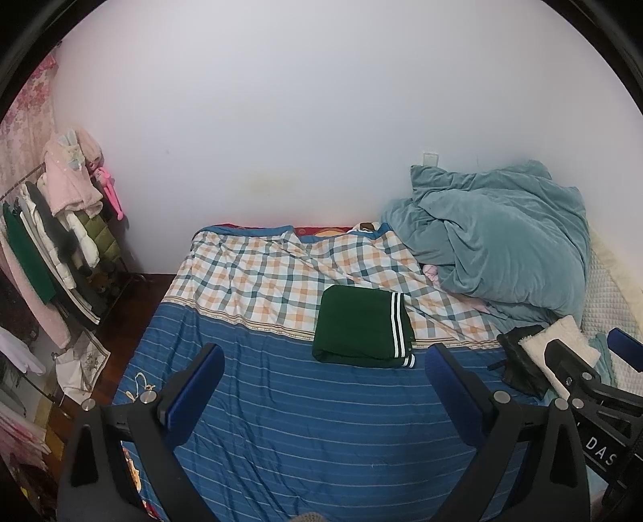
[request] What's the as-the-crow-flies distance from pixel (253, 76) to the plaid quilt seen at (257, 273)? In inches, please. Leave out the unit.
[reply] 33.5
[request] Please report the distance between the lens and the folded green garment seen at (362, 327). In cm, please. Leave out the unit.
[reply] 72.3
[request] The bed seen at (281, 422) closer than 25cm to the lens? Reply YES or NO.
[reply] NO
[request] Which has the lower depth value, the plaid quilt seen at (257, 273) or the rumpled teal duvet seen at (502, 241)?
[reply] rumpled teal duvet
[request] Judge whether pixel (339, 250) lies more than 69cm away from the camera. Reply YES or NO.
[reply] YES
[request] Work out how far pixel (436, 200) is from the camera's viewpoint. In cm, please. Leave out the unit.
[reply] 90.8
